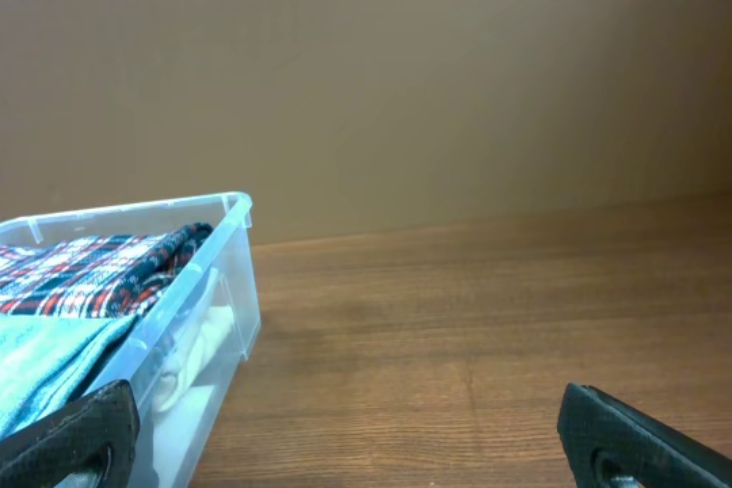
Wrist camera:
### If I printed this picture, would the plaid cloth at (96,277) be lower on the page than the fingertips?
No.

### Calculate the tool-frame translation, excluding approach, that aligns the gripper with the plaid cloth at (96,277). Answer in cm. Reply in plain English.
Go 19.3 centimetres to the left and 8.4 centimetres down.

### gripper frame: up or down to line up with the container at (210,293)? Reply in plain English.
In the gripper's frame, the vertical direction toward the container at (210,293) is down.

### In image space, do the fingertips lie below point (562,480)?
No.

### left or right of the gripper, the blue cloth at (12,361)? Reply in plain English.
I'm going with left.

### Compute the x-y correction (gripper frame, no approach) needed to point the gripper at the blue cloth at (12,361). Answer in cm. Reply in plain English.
The alignment correction needed for the blue cloth at (12,361) in the tool frame is 18.2 centimetres to the left and 8.0 centimetres down.

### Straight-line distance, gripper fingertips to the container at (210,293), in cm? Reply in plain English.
Approximately 25.6 centimetres.

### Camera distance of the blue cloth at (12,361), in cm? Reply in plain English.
That's 22.8 centimetres.

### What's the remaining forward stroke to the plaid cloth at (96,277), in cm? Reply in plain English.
The plaid cloth at (96,277): 20.6 centimetres.

